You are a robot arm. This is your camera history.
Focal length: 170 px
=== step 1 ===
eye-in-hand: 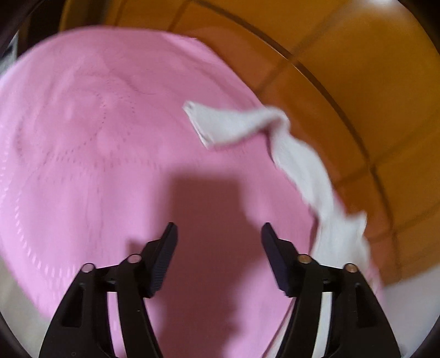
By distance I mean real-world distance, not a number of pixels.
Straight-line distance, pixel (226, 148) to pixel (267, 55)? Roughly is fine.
About 30 cm
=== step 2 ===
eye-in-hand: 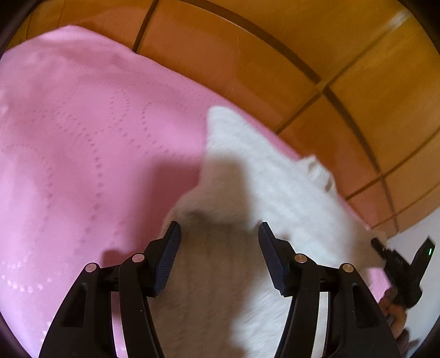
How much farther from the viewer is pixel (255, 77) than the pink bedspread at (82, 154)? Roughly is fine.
About 19 cm
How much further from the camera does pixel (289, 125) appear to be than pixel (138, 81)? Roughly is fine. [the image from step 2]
About 16 cm
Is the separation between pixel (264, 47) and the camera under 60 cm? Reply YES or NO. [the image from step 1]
YES
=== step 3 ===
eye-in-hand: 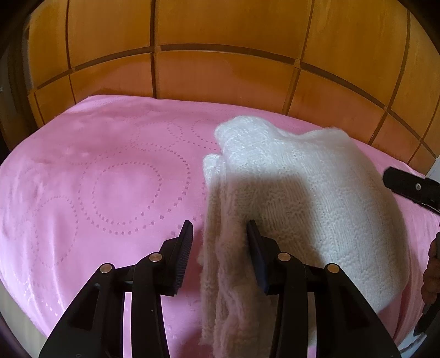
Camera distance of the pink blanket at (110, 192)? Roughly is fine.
About 18 cm
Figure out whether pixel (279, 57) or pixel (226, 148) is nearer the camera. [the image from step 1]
Pixel (226, 148)
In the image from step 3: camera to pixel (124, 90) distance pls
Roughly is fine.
About 43 cm
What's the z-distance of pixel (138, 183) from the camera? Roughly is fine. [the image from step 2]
About 12 cm
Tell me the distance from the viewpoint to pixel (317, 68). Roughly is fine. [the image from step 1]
About 27 cm
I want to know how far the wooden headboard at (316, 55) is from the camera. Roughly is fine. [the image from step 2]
About 22 cm
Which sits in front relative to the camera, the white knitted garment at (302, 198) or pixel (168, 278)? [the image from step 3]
Pixel (168, 278)
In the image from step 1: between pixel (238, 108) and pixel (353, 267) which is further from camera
Pixel (238, 108)
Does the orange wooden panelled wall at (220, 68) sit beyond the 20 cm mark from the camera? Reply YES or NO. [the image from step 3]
YES
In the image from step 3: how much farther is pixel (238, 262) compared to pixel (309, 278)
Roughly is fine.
About 4 cm
